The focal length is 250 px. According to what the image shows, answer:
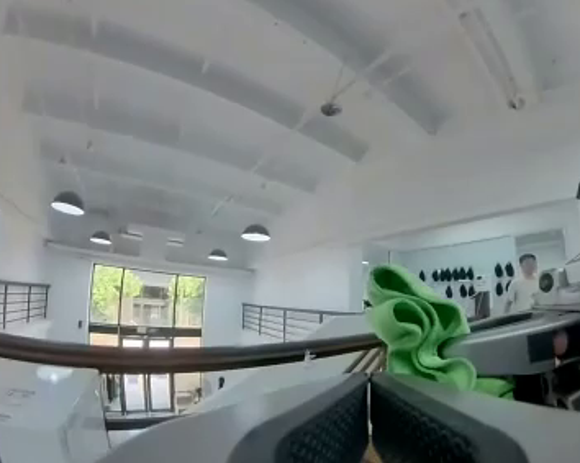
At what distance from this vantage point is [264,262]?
6035 millimetres

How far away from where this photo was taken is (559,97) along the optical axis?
148.2cm

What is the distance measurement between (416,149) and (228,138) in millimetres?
2736

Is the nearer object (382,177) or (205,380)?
(382,177)

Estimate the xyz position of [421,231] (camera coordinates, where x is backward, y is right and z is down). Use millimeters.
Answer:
(-2989, 1732, -25)

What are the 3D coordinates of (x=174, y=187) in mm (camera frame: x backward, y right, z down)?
(-4716, -2162, -826)

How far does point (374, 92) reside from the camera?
2.600 m

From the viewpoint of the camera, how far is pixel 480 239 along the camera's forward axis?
11.364 feet

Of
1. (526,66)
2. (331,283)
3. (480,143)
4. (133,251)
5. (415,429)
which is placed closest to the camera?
(415,429)

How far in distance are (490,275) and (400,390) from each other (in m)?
4.566

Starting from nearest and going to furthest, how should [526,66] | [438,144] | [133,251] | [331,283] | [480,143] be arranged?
[526,66], [480,143], [438,144], [331,283], [133,251]

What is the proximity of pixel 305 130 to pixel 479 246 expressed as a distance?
135.73 inches

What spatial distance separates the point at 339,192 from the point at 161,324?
5029 mm

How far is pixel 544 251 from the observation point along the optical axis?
2.607 metres

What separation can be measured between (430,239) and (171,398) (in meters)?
6.139

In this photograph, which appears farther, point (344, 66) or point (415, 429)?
point (344, 66)

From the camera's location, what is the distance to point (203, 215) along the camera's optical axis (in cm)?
568.3

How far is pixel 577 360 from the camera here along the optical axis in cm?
8.0

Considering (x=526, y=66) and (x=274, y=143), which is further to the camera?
(x=274, y=143)

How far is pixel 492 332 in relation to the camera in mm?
119

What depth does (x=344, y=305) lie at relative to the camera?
4062 millimetres

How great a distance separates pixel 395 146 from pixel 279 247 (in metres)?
3.227

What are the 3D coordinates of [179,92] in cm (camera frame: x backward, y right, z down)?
(-302.5, -146.2, -173.7)
